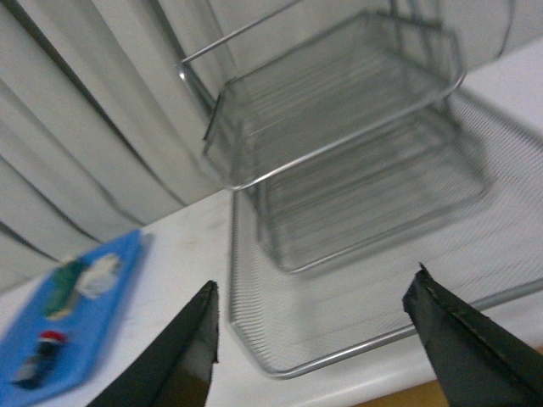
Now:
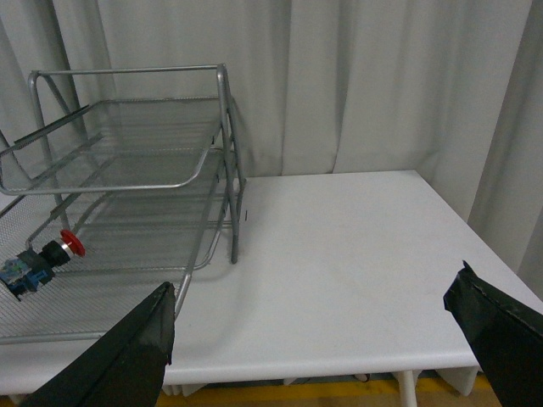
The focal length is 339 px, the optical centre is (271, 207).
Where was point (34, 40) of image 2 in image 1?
[57, 104]
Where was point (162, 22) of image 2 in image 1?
[159, 25]
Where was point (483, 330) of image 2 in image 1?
on the gripper
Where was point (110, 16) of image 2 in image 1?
[110, 45]
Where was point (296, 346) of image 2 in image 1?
hidden
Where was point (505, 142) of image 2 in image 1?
out of view
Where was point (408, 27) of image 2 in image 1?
out of view
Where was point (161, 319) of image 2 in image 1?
on the gripper
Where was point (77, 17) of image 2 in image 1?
[82, 61]
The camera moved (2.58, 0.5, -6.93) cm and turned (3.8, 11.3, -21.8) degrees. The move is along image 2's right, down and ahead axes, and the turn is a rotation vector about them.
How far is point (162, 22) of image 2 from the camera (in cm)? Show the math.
In image 1: (159, 25)
Lens distortion: small
Without the rotation = (159, 25) rotated by (-3.8, -11.3, 21.8) degrees = (163, 0)
Disparity in y = 0 - 22 = -22 px
Pixels from centre = 0 - 207 = -207 px
Depth = (focal length * move down - pixels from centre * move ahead) / disparity = (339 * 0.5 - (-207) * (-6.93)) / (-22) = (169.5 - 1434.51) / (-22) = -1265.01 / (-22) = 57.5 cm
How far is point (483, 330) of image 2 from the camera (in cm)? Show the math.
In image 1: it moves with the camera, so can't triangulate
Depth ≈ 8.6 cm
